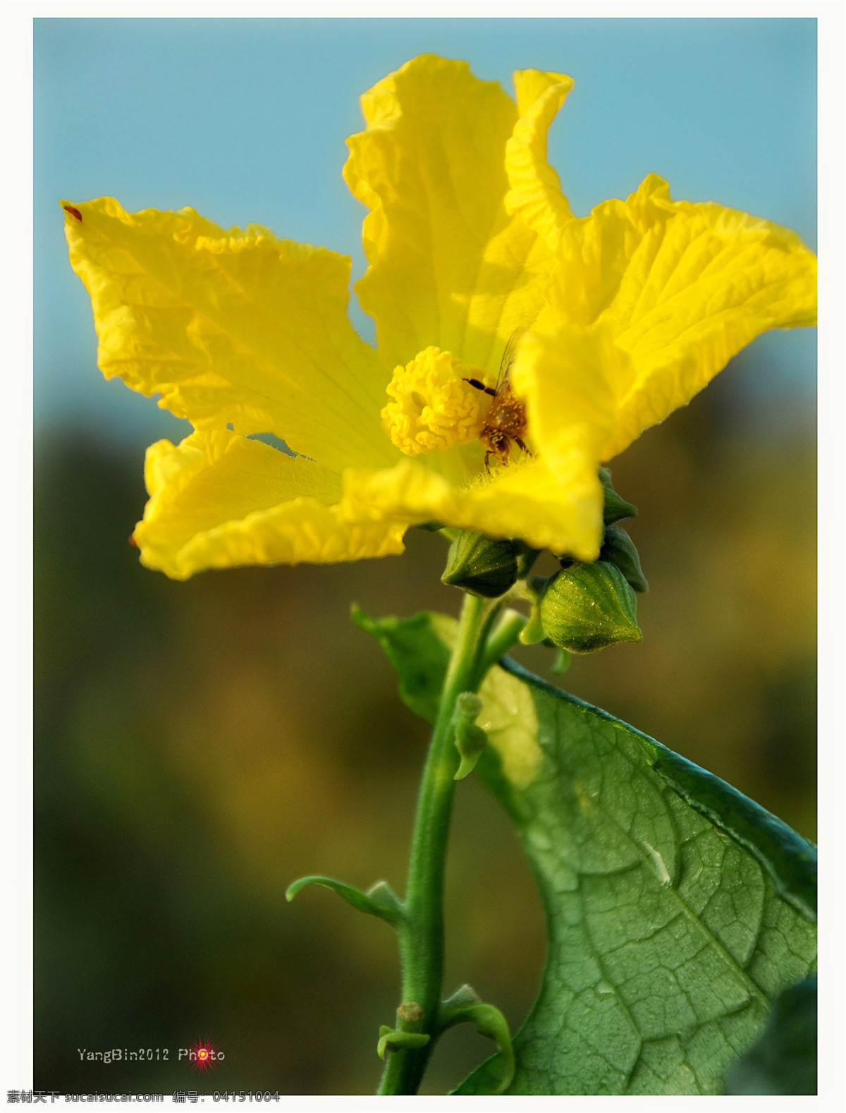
Operator: What distance is the large green leaf at x=628, y=889 from the camera at? Answer in m.
Robot: 0.189 meters
Operator: What distance is the bud cluster from the camera at? Answer in m.
Robot: 0.172 meters
Operator: What distance is the yellow petal at x=233, y=327 from the camera at? Answer in m.
Robot: 0.198 meters
Operator: What distance is the point at x=191, y=508 from the camera at? Answer in m.
Robot: 0.182 meters
Operator: What distance is the green stem at x=434, y=855 from the camera at? Answer in m.
Robot: 0.181 meters
Operator: What distance is the point at x=703, y=786 from the camera at? Answer in m.
Robot: 0.172 meters
Operator: Give the 3D distance separating the large green leaf at x=628, y=889 and the yellow petal at x=233, y=327. Answer in m.
Robot: 0.082 meters
Operator: Along the viewing direction, how far away is the point at x=158, y=239? Answer in m.
Robot: 0.191 meters
